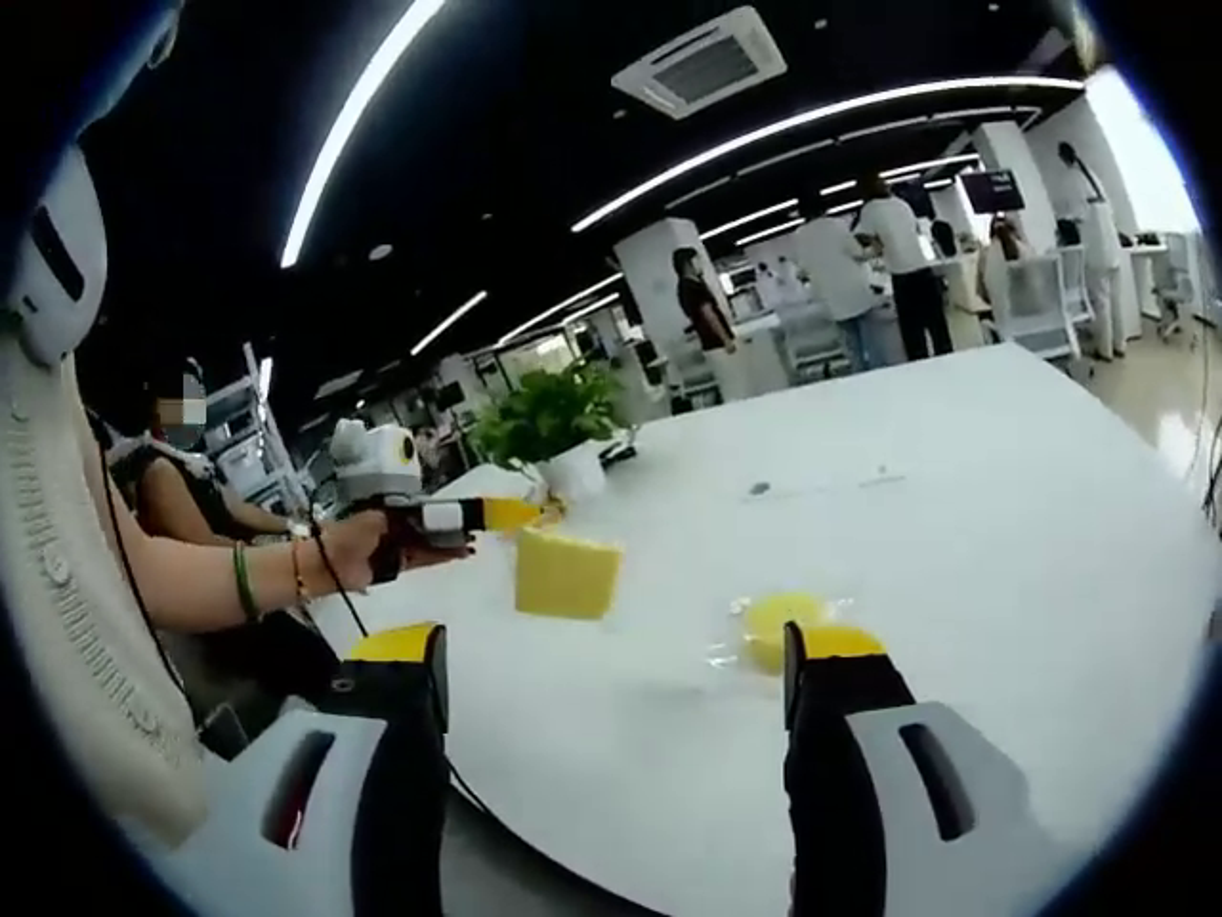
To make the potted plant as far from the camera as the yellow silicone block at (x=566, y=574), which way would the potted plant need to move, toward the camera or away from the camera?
Toward the camera.
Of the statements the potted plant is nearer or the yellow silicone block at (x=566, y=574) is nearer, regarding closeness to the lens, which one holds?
The yellow silicone block is nearer.
